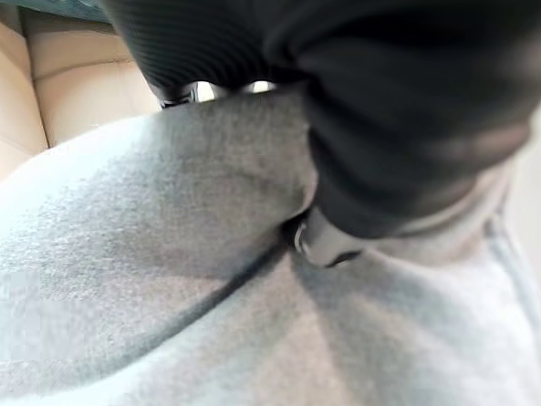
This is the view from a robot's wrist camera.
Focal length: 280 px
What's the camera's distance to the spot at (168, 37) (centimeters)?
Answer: roughly 5.7 cm
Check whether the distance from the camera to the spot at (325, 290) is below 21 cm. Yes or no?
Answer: yes
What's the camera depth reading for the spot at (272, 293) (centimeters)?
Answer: roughly 9.1 cm
